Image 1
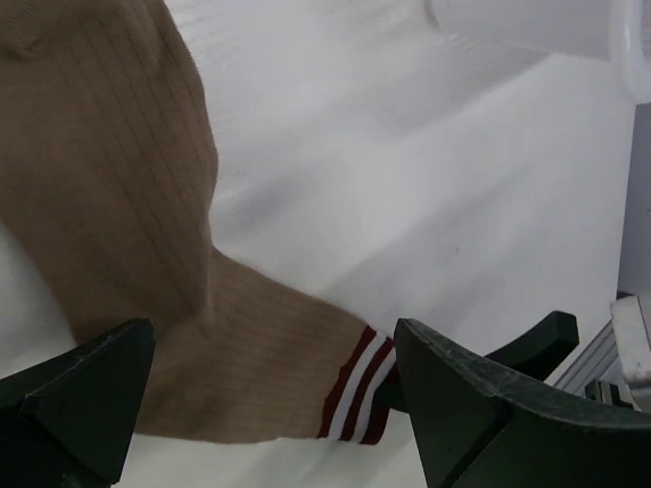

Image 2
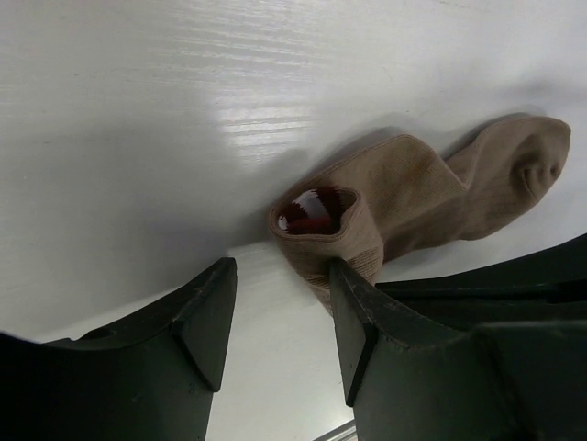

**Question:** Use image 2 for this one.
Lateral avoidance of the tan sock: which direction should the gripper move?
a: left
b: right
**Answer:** a

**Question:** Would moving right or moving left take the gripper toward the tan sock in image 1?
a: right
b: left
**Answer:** b

